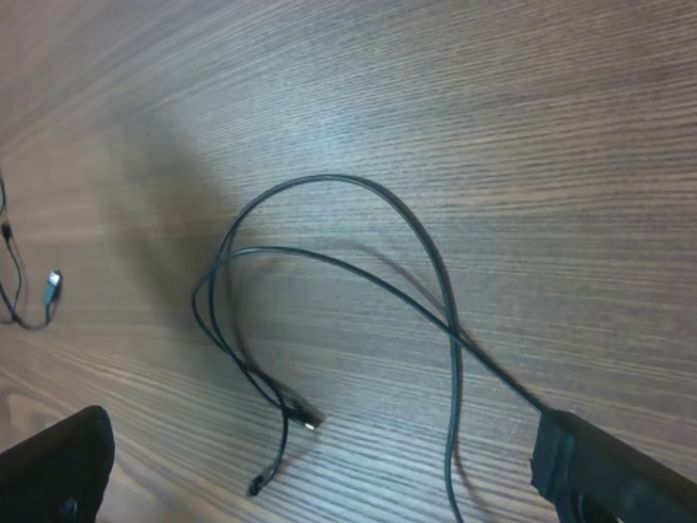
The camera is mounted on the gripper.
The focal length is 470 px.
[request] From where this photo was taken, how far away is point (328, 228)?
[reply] 29.2 centimetres.
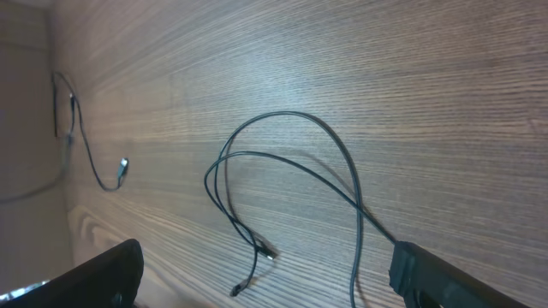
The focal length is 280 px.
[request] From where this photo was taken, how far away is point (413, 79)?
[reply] 21.4 centimetres.
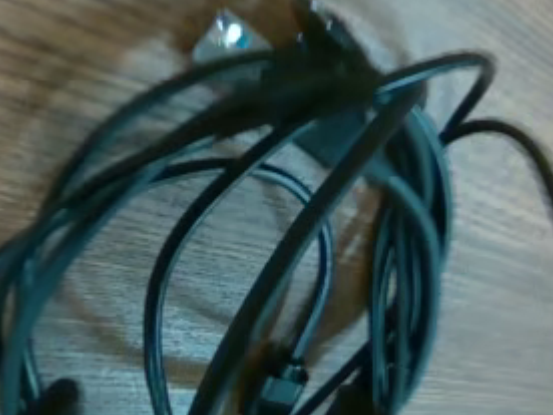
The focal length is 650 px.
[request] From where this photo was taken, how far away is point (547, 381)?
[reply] 29.9 centimetres.
